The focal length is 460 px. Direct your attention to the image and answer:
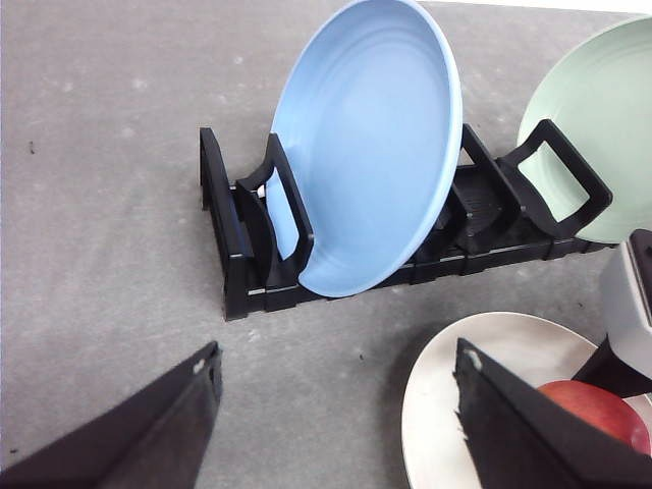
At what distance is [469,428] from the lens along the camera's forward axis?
0.11 meters

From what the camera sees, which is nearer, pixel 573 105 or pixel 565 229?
pixel 565 229

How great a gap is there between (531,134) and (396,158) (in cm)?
23.2

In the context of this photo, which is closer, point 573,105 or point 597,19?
point 573,105

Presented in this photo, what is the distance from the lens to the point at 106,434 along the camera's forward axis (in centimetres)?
8.0

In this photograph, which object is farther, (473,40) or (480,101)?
(473,40)

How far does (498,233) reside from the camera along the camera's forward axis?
0.40m

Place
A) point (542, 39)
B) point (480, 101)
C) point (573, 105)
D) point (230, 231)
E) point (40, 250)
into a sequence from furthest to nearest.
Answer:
1. point (542, 39)
2. point (480, 101)
3. point (573, 105)
4. point (40, 250)
5. point (230, 231)

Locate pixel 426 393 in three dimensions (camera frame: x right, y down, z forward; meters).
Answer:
(0.060, 0.104, 0.322)

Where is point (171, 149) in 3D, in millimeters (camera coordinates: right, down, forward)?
(-157, -89, 434)

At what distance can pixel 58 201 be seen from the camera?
1.224 ft

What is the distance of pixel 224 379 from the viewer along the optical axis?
0.32 meters

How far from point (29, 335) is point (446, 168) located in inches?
11.26

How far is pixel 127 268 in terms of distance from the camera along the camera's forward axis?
350 mm

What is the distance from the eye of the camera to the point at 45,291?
1.067 ft

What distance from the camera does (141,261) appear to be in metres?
0.36

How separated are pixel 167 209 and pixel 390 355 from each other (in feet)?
0.72

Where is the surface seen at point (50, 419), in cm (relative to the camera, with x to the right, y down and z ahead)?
(-17.3, 10.5, 27.8)

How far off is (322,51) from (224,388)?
257 mm

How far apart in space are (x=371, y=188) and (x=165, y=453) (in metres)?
0.26

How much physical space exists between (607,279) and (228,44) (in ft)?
1.61

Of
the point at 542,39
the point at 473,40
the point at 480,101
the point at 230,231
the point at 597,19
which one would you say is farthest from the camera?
the point at 597,19

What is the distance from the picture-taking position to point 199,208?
0.40 m
